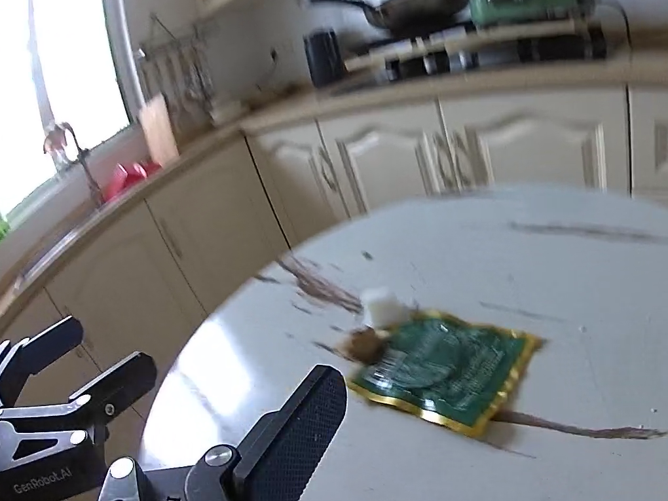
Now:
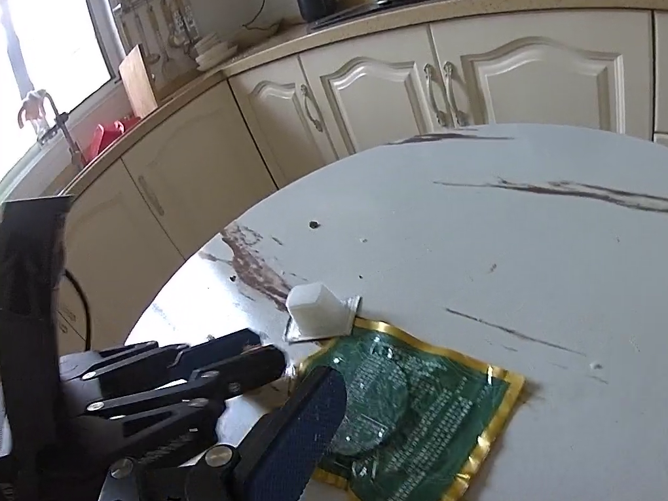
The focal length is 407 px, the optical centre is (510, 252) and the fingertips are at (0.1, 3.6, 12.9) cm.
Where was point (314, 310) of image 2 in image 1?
[386, 304]
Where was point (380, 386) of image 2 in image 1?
[441, 345]
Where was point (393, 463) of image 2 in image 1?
[454, 388]
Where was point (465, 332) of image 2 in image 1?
[495, 315]
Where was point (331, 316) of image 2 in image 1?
[398, 309]
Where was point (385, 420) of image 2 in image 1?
[447, 363]
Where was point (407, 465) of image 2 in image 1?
[464, 389]
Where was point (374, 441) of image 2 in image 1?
[440, 376]
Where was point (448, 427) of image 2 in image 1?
[489, 365]
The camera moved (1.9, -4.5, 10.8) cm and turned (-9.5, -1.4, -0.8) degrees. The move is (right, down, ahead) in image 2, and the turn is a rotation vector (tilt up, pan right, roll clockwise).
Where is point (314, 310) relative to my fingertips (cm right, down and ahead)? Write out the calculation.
In image 1: (386, 304)
Lens distortion: too large to triangulate
Depth ≈ 21.1 cm
Right of the camera ≈ -11.2 cm
Down from the camera ≈ 3.3 cm
Offset = (right, down, depth) − fingertips = (-11.2, 3.3, 21.1) − (0.1, 3.6, 12.9) = (-11.3, -0.3, 8.2) cm
Between the fingers? no
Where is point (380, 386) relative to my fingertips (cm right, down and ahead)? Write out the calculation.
In image 1: (441, 345)
Lens distortion: significant, but it mostly cancels in the depth
Corrected for the turn = (441, 345) rotated by (9.5, 1.4, 0.8) degrees = (452, 275)
Disparity in y = 275 − 386 = -111 px
Pixels from centre = 275 − 252 = 23 px
Depth = (focal length × move down − pixels from centre × move ahead) / disparity = (407 × (-4.5) − 23 × 10.8) / (-111) = (-1831.5 − 248.4) / (-111) = -2079.9 / (-111) = 18.7 cm
Right of the camera ≈ -6.5 cm
Down from the camera ≈ 6.7 cm
Offset = (right, down, depth) − fingertips = (-6.5, 6.7, 18.7) − (0.1, 3.6, 12.9) = (-6.6, 3.1, 5.8) cm
Between the fingers? no
